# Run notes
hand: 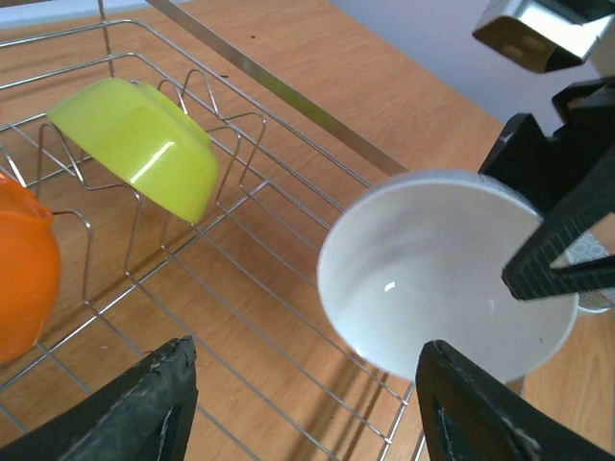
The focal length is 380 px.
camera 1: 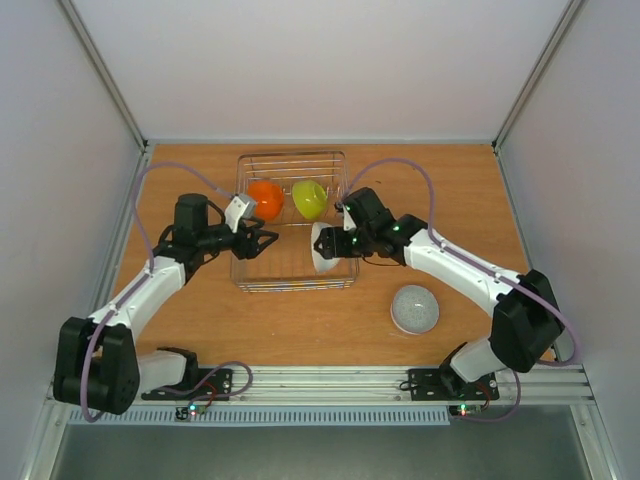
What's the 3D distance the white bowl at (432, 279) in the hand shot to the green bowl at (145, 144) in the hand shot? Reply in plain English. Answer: My estimate is 18 cm.
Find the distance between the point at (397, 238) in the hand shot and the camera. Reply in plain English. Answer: Maybe 19 cm.
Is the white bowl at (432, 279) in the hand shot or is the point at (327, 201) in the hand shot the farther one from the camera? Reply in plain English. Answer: The point at (327, 201) in the hand shot, it's more distant.
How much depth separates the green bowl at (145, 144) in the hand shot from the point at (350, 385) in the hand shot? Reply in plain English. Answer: The point at (350, 385) in the hand shot is farther by 7 cm.
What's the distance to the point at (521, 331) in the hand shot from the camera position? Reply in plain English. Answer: Roughly 18 cm.
